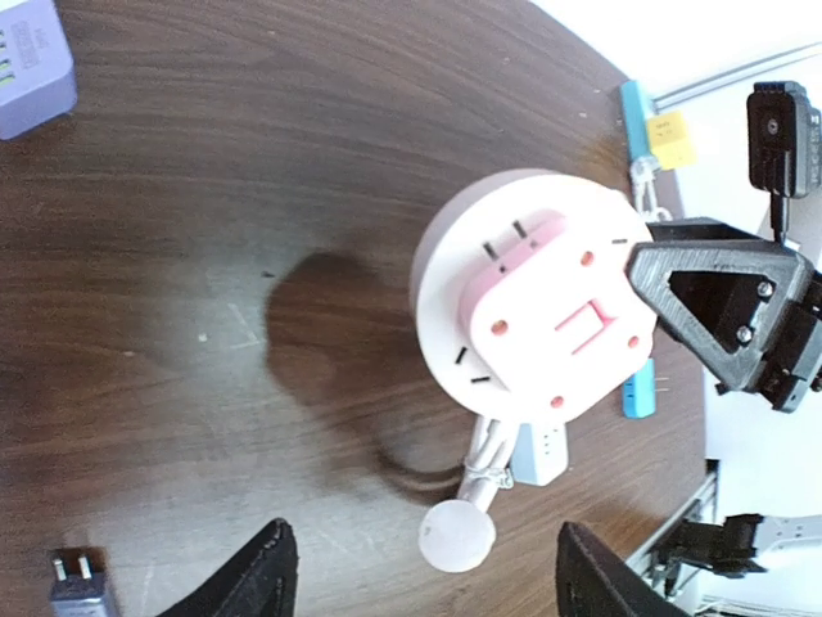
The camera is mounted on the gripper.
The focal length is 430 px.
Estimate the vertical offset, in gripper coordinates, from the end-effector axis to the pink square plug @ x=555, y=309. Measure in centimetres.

up 3.5 cm

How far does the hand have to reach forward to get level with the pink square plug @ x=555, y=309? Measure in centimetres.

6.1 cm

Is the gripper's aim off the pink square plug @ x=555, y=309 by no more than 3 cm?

nope

